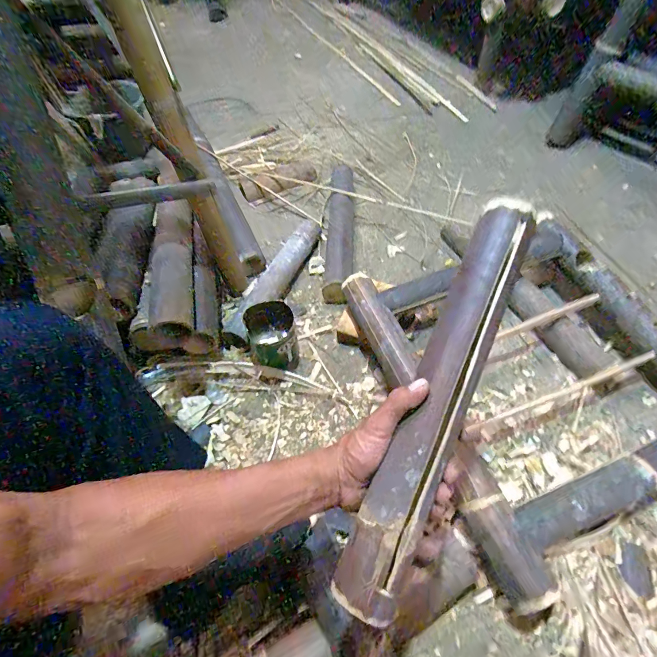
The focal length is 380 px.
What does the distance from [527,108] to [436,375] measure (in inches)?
53.08

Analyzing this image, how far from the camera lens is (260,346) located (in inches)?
30.35

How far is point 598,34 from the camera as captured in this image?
110.8 centimetres

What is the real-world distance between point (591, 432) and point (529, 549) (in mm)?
282

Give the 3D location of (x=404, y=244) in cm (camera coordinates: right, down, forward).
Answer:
(19.3, -21.5, 98.2)

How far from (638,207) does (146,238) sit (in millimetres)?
1252

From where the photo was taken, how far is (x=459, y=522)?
544mm

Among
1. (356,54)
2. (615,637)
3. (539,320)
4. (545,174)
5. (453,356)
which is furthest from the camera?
(356,54)

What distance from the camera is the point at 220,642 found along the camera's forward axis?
1.696ft

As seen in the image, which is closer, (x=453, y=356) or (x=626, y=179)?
(x=453, y=356)

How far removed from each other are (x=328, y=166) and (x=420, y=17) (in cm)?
61.5

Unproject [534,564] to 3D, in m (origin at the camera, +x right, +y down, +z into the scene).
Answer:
(0.269, 0.308, 0.501)

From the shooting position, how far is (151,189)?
634 mm

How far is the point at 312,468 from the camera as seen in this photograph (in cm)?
36.0

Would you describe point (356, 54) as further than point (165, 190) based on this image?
Yes

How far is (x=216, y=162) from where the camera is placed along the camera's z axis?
118.7 centimetres

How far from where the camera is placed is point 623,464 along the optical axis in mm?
569

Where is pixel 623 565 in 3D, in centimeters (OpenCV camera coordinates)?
(42.4, 34.1, 55.2)

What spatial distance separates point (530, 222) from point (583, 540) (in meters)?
0.475

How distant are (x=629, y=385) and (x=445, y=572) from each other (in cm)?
51.0

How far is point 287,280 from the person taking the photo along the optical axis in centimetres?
93.2

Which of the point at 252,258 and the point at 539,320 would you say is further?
the point at 252,258

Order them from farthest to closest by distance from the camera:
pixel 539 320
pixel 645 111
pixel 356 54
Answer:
pixel 356 54
pixel 645 111
pixel 539 320
